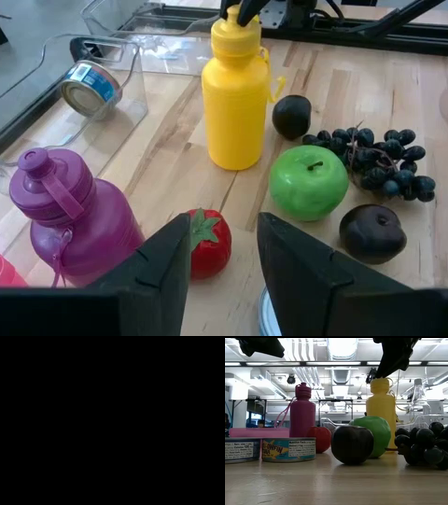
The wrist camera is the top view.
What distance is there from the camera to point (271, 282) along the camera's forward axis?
9.3 centimetres

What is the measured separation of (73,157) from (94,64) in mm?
310

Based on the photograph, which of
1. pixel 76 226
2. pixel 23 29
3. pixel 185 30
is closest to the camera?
pixel 76 226

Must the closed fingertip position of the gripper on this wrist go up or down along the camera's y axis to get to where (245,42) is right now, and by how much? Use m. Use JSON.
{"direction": "up", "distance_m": 0.136}

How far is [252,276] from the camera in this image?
12.33 inches

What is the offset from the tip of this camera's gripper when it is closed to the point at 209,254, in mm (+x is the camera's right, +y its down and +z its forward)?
(-14, 59, 164)

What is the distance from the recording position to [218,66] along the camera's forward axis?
30.7 cm

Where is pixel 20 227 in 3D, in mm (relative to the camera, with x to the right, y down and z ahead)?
(-257, 75, 358)

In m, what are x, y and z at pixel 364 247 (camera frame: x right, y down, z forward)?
(0.130, 0.075, 0.291)

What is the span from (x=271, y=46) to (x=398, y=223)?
43.4 centimetres

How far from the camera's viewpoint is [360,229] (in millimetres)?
296

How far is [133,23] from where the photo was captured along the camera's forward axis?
2.292 feet

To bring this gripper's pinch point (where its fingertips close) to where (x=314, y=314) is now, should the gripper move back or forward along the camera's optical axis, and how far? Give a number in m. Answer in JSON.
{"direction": "back", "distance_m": 0.041}

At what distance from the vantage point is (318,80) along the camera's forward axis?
52.9cm

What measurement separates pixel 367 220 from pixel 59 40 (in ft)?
10.025

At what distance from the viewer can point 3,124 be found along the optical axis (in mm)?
461

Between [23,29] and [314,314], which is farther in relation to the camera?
[23,29]

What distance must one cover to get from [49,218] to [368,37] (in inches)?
24.19

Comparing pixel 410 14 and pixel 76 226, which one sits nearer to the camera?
pixel 76 226

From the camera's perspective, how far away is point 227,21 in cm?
28.2

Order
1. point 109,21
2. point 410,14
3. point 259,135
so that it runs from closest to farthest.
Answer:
point 259,135 → point 410,14 → point 109,21

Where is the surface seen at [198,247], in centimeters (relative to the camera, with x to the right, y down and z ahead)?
(-2.4, 7.1, 27.1)

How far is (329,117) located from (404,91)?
137 millimetres

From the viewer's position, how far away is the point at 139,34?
665mm

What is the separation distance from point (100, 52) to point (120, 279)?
2.108ft

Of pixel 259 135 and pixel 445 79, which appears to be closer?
pixel 259 135

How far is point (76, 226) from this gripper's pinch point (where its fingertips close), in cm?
12.2
